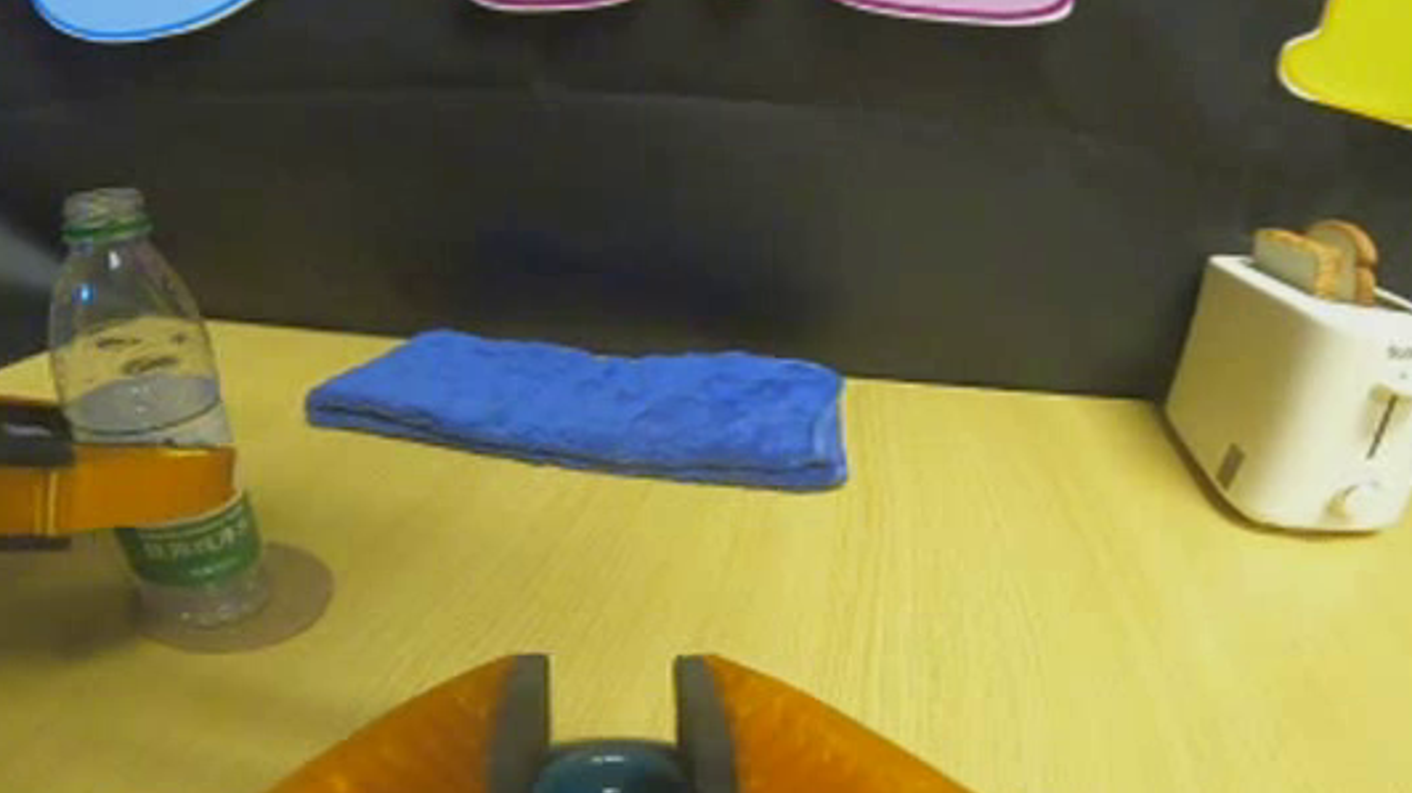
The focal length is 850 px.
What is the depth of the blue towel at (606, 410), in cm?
56.6
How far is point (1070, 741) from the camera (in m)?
0.26
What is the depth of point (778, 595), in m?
0.38
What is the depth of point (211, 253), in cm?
69.0
